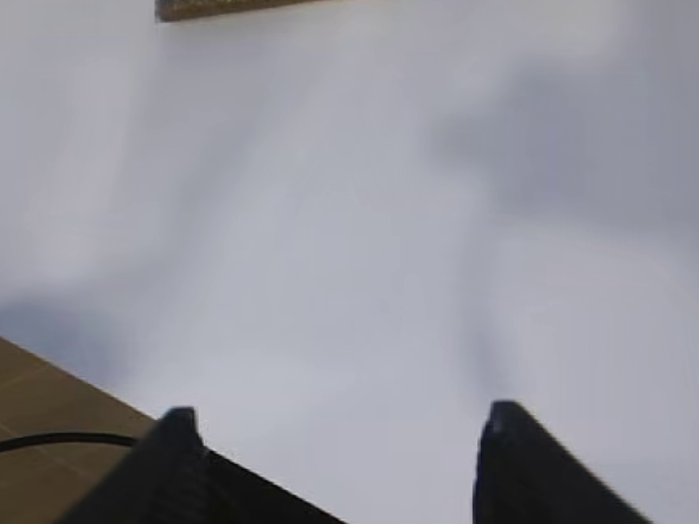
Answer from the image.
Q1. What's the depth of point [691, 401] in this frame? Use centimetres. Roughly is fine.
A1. 34 centimetres

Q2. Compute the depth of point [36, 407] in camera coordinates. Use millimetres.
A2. 1268 millimetres

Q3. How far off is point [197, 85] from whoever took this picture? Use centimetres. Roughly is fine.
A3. 41 centimetres

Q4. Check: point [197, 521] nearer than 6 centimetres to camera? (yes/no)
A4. no

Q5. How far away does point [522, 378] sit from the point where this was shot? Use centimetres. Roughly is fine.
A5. 36 centimetres

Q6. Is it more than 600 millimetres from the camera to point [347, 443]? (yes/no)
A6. no

